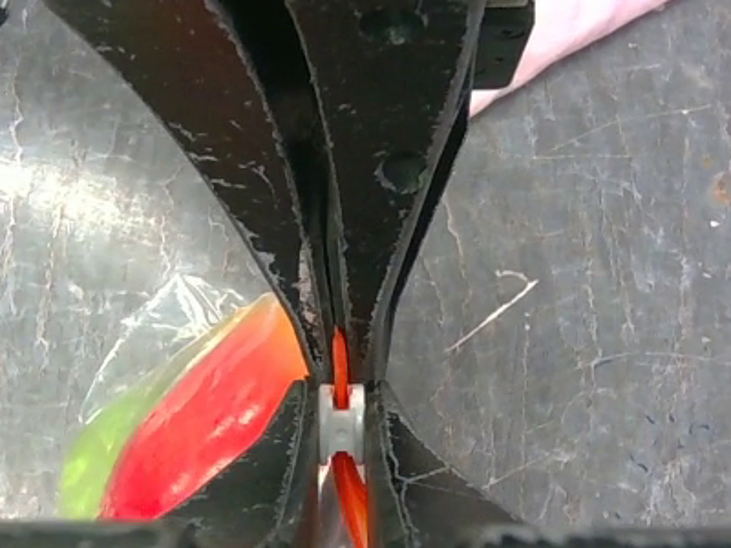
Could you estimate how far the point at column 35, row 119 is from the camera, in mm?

392 mm.

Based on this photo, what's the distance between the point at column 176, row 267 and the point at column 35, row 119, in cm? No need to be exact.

11 cm.

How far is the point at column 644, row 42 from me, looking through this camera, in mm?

456 mm.

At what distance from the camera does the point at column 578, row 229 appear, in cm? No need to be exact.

43 cm.

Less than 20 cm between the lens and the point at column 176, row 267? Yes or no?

No.

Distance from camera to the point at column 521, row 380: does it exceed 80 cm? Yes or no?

No.

